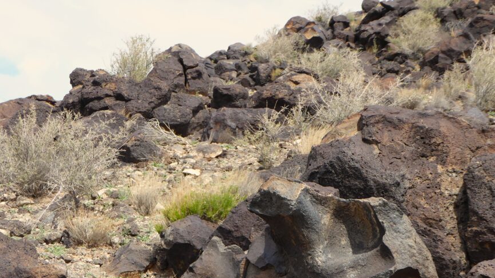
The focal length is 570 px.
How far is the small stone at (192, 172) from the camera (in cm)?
962.5
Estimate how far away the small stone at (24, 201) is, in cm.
821.1
